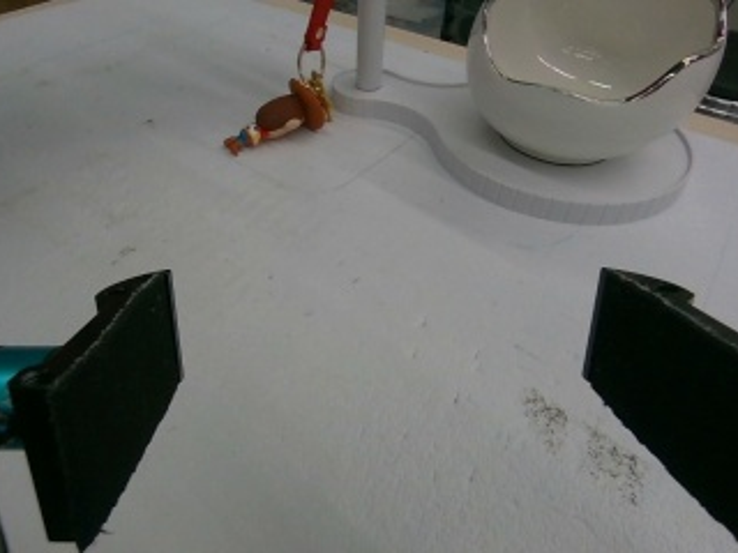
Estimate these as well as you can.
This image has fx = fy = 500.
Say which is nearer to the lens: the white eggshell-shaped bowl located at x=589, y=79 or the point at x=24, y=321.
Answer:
That would be the point at x=24, y=321.
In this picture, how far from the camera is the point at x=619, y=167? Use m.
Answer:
That's 0.321 meters.
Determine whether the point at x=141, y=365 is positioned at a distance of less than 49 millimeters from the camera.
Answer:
no
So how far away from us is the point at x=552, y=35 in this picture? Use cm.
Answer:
Its depth is about 33.3 centimeters.
